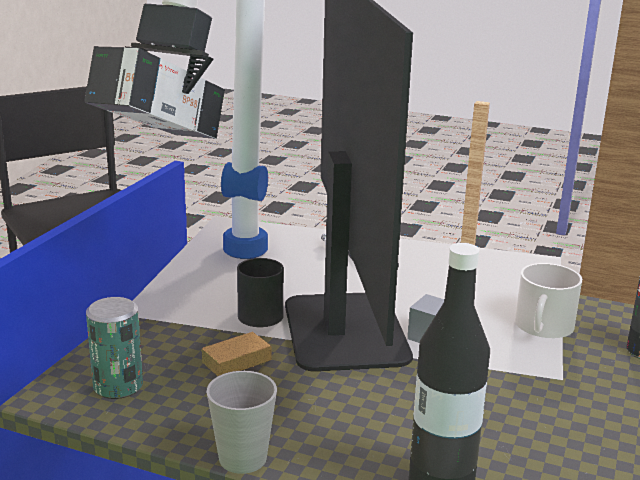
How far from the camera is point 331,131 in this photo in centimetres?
138.4

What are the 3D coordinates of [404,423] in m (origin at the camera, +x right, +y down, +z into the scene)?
(0.109, 0.236, 1.118)

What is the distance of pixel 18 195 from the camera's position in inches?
173.31

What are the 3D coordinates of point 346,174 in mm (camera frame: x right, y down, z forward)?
(37, -90, 1199)

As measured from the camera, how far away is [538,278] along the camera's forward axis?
1384 mm

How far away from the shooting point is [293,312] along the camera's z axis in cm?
136.3

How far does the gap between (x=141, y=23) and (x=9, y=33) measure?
3.597 meters

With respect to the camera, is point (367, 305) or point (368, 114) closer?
point (368, 114)

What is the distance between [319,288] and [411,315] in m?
0.218

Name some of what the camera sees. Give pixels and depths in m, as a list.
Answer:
- can (114, 347): 1.118 m
- cup (242, 425): 0.982 m

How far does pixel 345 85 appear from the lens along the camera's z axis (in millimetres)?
1235

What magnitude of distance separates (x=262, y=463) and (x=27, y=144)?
2.246 m

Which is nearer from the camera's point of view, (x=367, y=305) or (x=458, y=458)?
(x=458, y=458)

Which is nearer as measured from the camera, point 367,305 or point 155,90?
point 155,90

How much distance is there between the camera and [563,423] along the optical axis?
1127 millimetres

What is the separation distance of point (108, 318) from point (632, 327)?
74.7cm

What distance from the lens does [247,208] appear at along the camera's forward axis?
1.538m

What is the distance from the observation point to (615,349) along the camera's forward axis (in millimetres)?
1302
